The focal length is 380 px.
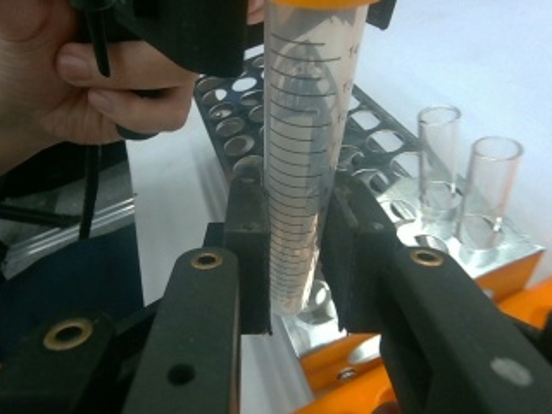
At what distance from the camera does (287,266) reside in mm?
105

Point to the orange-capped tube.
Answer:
(302, 156)

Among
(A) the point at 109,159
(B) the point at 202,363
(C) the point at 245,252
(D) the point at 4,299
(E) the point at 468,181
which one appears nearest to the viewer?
(B) the point at 202,363

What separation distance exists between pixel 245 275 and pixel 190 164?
0.279m

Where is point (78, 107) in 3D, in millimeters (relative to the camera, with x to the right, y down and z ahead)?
(-98, -49, 182)

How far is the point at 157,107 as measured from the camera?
6.53 inches

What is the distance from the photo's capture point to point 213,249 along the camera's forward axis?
0.075 metres

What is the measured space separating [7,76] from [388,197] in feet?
0.584

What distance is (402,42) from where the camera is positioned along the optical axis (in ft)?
1.360

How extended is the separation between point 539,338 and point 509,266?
9.1 centimetres

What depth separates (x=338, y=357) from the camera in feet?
0.465

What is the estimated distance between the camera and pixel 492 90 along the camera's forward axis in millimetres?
327

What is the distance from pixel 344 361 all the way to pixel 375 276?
80 millimetres

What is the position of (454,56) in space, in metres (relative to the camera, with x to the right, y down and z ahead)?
(0.178, -0.151, 0.376)

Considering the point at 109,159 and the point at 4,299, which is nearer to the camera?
the point at 4,299

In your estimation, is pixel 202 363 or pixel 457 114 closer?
pixel 202 363

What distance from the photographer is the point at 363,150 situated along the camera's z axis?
0.198m

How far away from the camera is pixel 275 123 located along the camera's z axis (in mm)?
76
